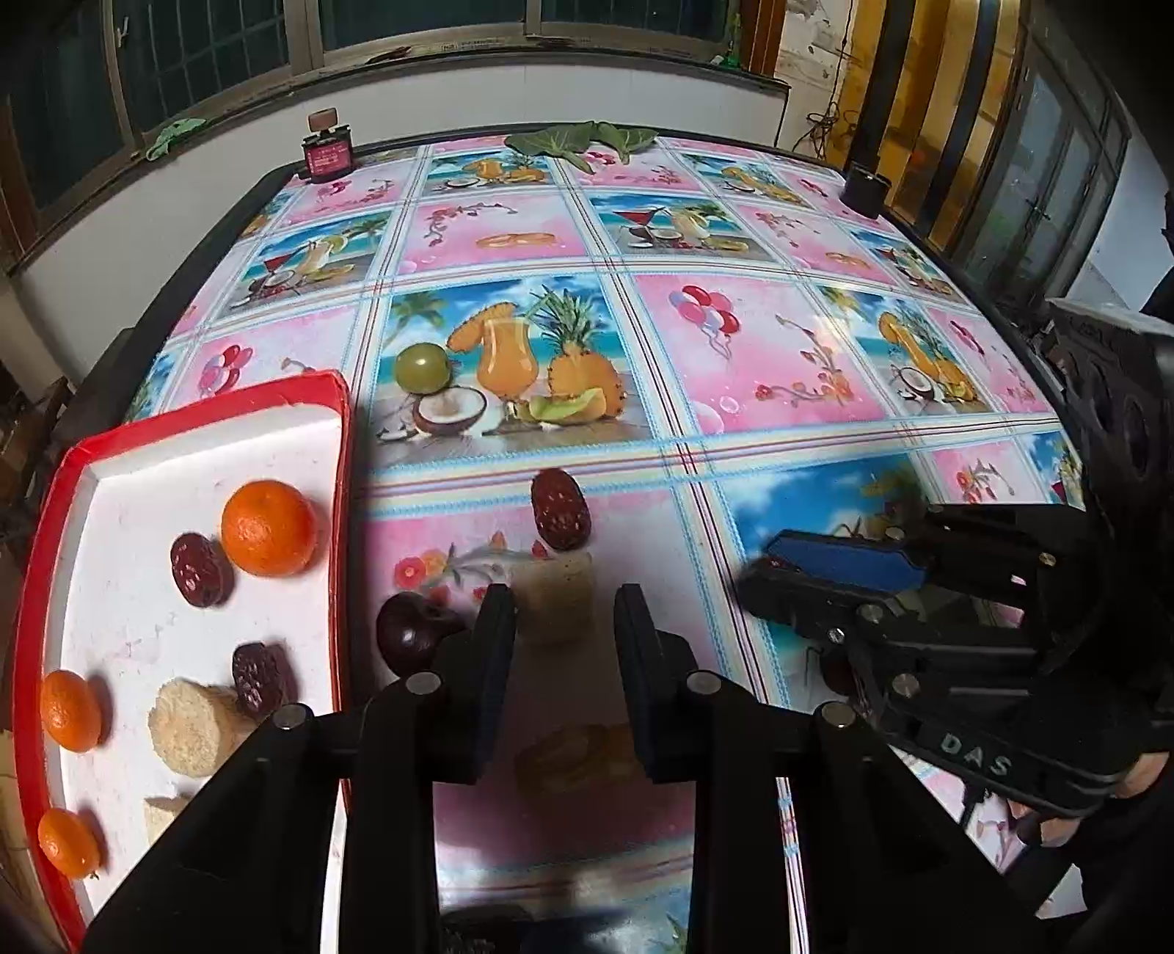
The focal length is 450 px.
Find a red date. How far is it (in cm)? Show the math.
Pixel: (560, 508)
Opposite edges: (533, 515), (586, 503)
Span in pixels = √((586 - 533)² + (515 - 503)²) = 54 px
Physical span ≈ 1.9 cm
Distance = focal length × physical span / span in pixels = 450 × 1.9 / 54 = 15.8 cm
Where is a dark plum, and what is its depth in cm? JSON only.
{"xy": [412, 632], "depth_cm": 12.1}
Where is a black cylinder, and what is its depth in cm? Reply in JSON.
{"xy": [866, 188], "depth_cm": 38.3}
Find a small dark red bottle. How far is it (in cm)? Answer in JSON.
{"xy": [327, 151], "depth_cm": 35.5}
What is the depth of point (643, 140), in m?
0.418
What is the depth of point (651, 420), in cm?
19.6
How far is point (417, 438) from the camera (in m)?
0.187
